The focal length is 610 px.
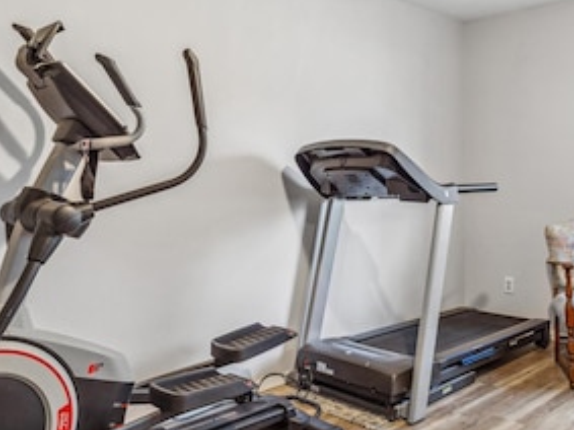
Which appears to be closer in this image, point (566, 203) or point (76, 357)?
point (76, 357)

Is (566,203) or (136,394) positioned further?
(566,203)

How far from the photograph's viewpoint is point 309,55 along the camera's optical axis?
3.65 m

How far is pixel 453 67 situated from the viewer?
4.68 m

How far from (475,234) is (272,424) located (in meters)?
2.61

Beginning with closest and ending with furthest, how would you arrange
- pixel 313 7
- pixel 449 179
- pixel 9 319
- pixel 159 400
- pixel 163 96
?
1. pixel 9 319
2. pixel 159 400
3. pixel 163 96
4. pixel 313 7
5. pixel 449 179

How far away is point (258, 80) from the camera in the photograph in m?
3.40

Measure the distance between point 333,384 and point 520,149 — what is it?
237cm

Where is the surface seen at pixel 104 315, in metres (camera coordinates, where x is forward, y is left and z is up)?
(2.85, 0.79, -0.44)

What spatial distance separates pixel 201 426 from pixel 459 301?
111 inches

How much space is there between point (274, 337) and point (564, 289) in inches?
73.2

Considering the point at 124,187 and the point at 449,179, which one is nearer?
the point at 124,187

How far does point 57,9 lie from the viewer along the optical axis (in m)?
2.67

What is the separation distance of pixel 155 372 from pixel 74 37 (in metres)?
1.58

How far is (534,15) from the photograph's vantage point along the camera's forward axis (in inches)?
169

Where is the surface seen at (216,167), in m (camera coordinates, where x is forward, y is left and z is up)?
(3.25, 0.36, 0.26)

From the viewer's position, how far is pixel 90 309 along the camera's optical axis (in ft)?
9.19

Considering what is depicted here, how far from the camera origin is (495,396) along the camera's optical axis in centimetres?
326

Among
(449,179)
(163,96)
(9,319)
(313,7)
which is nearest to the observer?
(9,319)

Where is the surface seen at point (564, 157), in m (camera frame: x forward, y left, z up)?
(4.19, -2.00, 0.42)

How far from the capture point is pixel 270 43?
3.45 m

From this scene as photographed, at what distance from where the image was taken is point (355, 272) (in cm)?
403

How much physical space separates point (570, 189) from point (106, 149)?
10.8 ft
